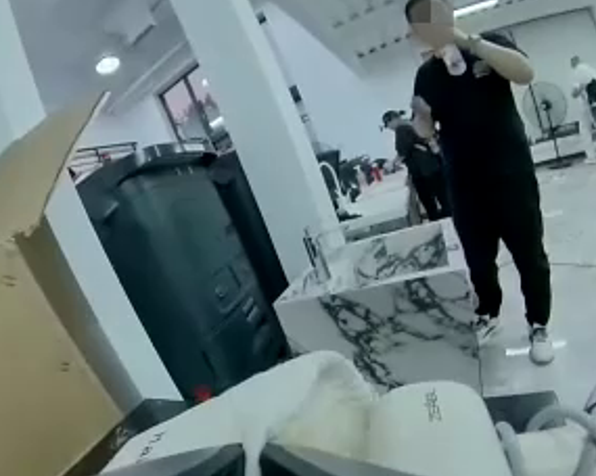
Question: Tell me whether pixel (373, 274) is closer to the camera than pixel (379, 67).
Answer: Yes

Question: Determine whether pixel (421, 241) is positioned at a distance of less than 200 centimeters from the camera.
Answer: Yes

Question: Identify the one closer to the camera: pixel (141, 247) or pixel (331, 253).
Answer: pixel (141, 247)

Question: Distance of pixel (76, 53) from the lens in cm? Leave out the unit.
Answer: 453.4

